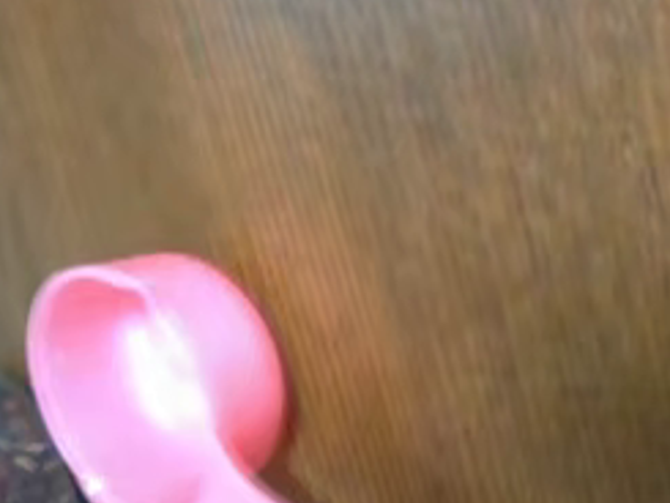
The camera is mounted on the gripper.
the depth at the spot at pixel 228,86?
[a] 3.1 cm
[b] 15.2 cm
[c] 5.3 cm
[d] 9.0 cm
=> [b] 15.2 cm
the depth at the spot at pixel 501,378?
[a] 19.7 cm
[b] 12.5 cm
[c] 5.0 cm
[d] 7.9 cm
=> [b] 12.5 cm
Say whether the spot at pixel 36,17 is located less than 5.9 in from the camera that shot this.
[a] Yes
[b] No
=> [b] No
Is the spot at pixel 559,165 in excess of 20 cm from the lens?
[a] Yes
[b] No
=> [b] No
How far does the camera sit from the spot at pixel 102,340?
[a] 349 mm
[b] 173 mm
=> [b] 173 mm
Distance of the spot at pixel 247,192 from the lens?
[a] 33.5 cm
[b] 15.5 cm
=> [b] 15.5 cm
